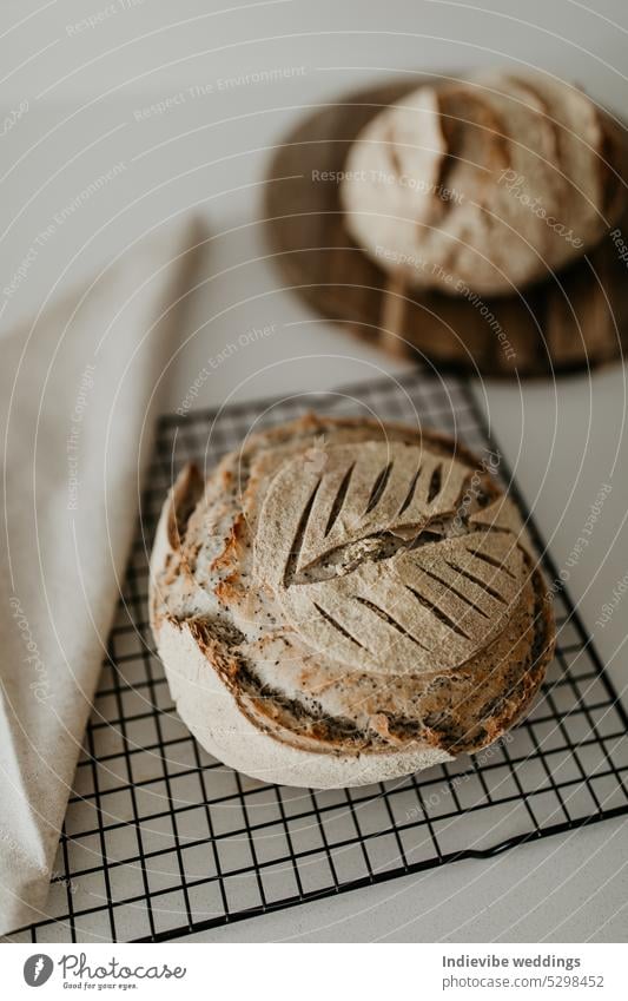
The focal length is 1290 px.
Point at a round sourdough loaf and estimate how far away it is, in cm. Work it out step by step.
Location: (348, 603)
Edge pixels: (153, 585), (553, 627)
Size in pixels = sqrt((553 - 153)**2 + (627 - 585)**2) = 402 px
Physical size ~ 22.0 cm
Depth = focal length * physical size / size in pixels = 1290 * 22.0 / 402 = 70.6 cm
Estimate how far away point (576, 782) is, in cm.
75.0
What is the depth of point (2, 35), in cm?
92.6
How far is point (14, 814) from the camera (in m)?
0.705
